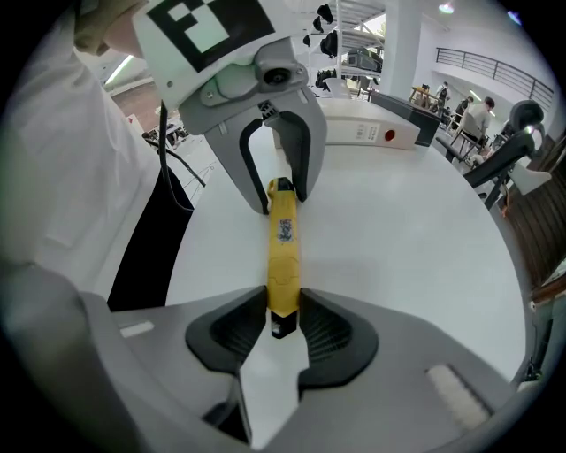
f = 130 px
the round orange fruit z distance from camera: can't see any round orange fruit
measured depth of the knife: 99 mm
estimated depth of the spot at pixel [278, 113]: 93 mm
